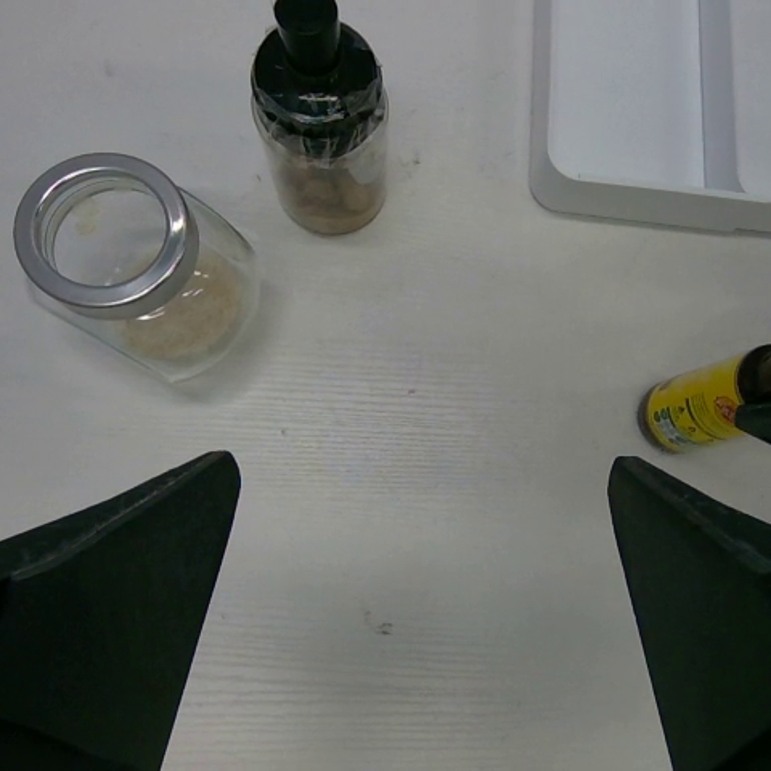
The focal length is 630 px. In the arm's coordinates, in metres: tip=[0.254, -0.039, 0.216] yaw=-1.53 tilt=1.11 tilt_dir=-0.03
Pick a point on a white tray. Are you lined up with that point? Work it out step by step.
White tray: at (694, 113)
Spot straight below the gripper: (384, 508)
Error right in the picture ≈ 0.199 m
Error up in the picture ≈ 0.260 m
Picture right, in the arm's axes = (cos(yaw), sin(yaw)) = (cos(-1.53), sin(-1.53)) = (0.041, -0.999)
Picture up, in the arm's axes = (-sin(yaw), cos(yaw)) = (0.999, 0.041)
Move = error right × picture right + error up × picture up = 0.199 × (0.041, -0.999) + 0.260 × (0.999, 0.041) = (0.268, -0.188) m
Target = tip + move = (0.254, -0.039) + (0.268, -0.188) = (0.522, -0.227) m
Length of the move = √(0.268² + (-0.188)²) = 0.327 m
Lined up (within 0.02 m)? 0.327 ≥ 0.02, so no
